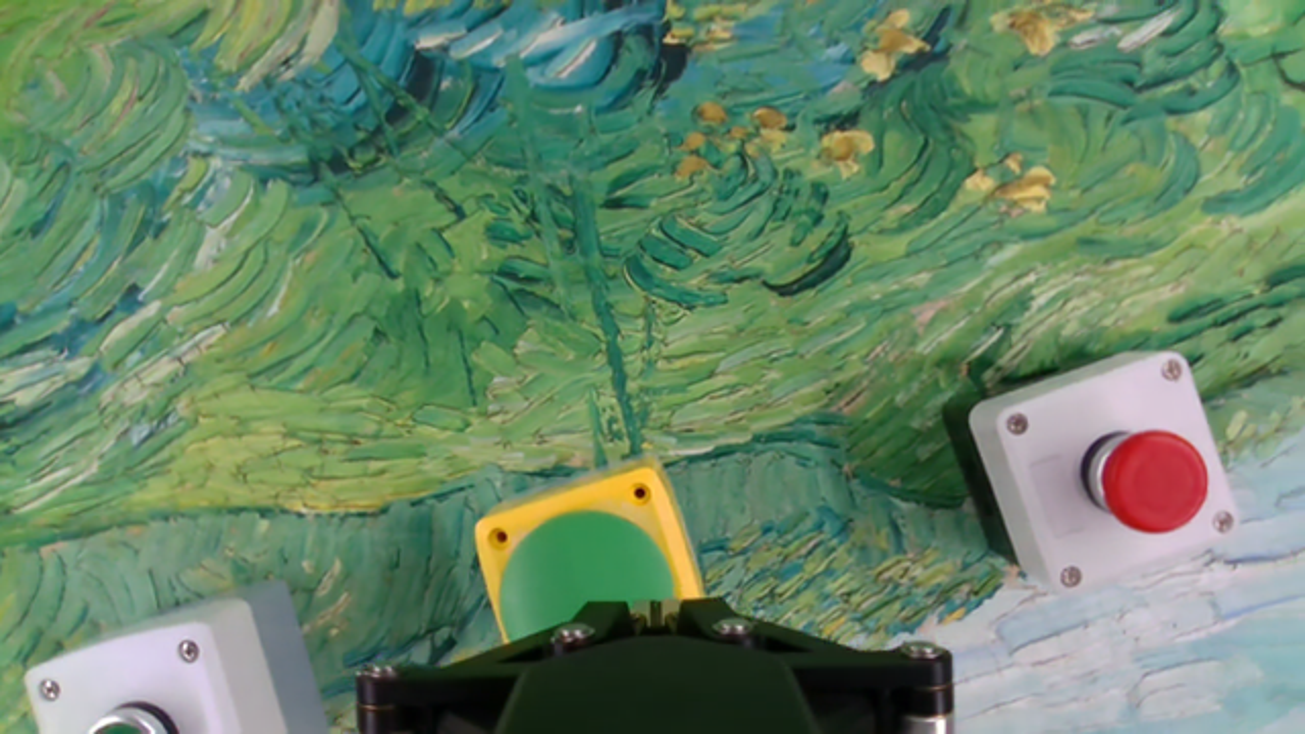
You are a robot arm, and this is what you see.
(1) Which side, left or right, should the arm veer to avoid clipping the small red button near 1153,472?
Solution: left
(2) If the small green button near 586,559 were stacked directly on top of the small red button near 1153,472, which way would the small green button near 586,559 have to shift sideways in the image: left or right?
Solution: right
